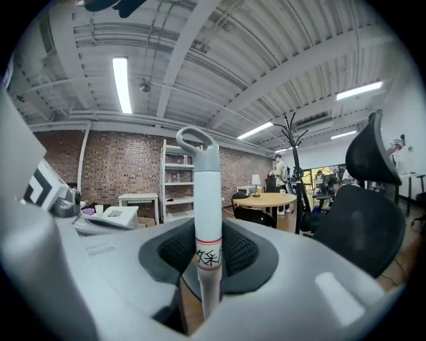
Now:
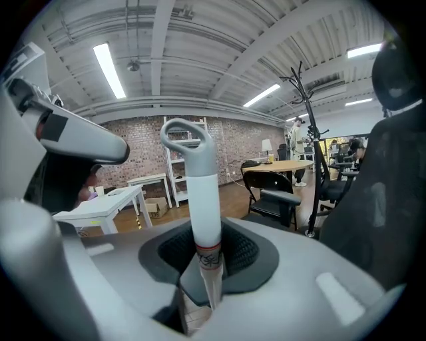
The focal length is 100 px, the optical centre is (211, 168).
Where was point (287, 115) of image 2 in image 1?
[277, 146]
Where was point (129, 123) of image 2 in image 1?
[128, 137]
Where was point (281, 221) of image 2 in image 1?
hidden
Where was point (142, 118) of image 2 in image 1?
[142, 135]
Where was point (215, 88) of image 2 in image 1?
[214, 118]
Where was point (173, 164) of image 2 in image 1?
[166, 186]
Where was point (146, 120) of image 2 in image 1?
[145, 138]
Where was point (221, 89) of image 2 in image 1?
[219, 121]
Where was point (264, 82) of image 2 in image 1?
[259, 119]
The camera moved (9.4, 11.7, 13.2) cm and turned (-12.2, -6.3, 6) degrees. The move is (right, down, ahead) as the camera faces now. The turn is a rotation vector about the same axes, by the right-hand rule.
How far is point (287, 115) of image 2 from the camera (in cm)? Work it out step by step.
Match in image 1: (277, 146)
Lens distortion: too large to triangulate
Depth ≈ 408.4 cm
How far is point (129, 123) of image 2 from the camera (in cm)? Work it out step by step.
Match in image 1: (128, 137)
Lens distortion: too large to triangulate
Depth ≈ 202.3 cm
